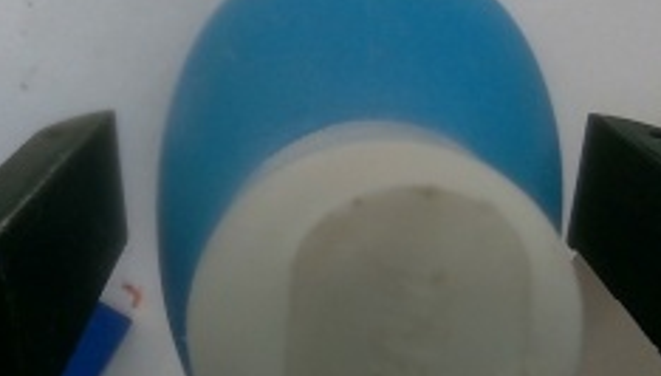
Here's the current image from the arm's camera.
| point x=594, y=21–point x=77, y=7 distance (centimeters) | 19.4 |
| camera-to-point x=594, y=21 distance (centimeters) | 22.9 |
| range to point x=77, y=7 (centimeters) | 22.0 |
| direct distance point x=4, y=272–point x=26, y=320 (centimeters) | 0.9 |
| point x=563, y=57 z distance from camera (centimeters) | 23.2 |
